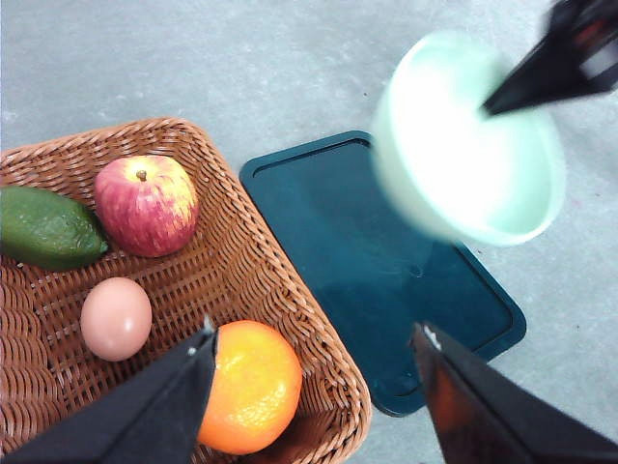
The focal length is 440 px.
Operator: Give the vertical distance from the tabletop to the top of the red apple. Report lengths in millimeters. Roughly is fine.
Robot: 84
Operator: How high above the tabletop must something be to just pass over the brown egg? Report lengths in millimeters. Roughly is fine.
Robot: 51
